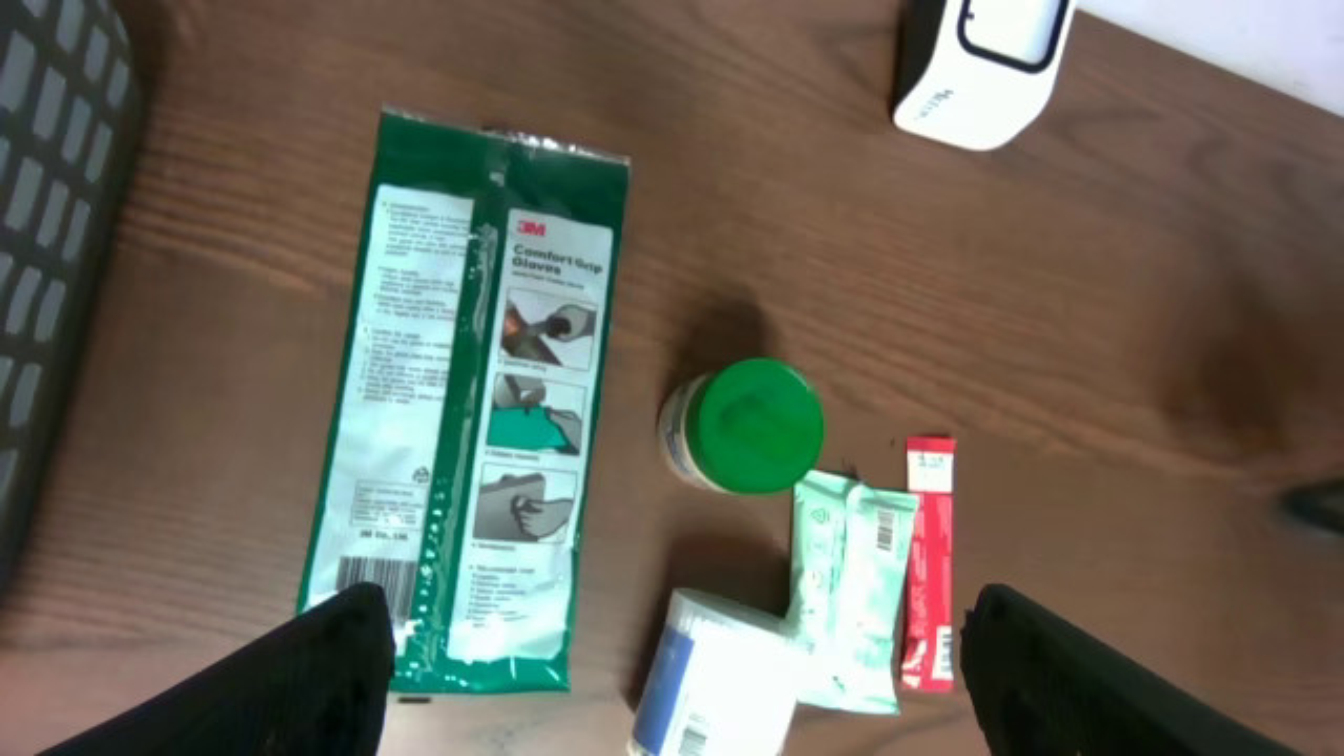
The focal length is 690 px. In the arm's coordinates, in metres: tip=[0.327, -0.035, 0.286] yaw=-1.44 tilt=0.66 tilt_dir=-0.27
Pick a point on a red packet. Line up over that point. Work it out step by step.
Red packet: pixel (927, 668)
Where the gripper would land: (521, 517)
Offset right in the image ~ 0.249 m
Offset up in the image ~ -0.094 m
Image right, in the arm's axes = (cos(yaw), sin(yaw)) = (cos(-1.44), sin(-1.44)) = (0.130, -0.991)
Image up, in the arm's axes = (-sin(yaw), cos(yaw)) = (0.991, 0.130)
Move = offset right * image right + offset up * image up = 0.249 * (0.130, -0.991) + (-0.094) * (0.991, 0.130) = (-0.061, -0.259) m
Goal = tip + move = (0.327, -0.035) + (-0.061, -0.259) = (0.266, -0.294) m
Length of the move = sqrt((-0.061)**2 + (-0.259)**2) = 0.266 m
Lined up before moving (within 0.02 m)? 0.266 >= 0.02, so no
